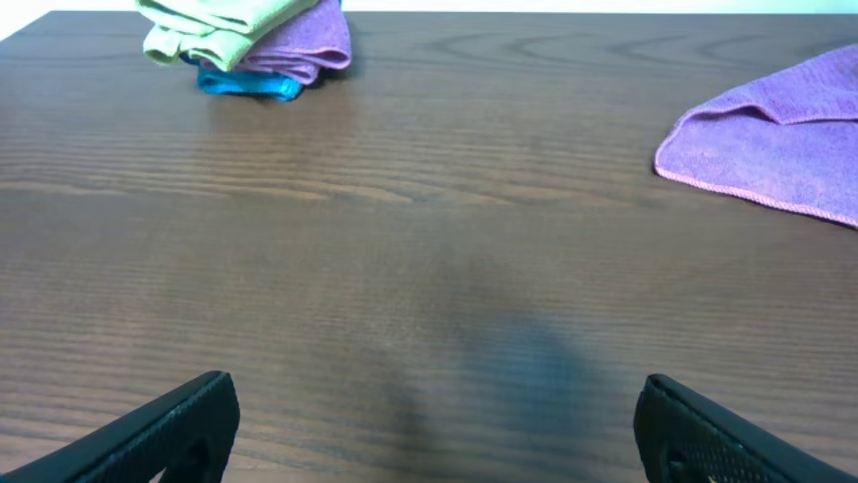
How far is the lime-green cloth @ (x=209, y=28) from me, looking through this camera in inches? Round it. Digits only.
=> 13
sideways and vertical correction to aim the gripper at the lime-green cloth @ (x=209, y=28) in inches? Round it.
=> 7 to the left and 3 up
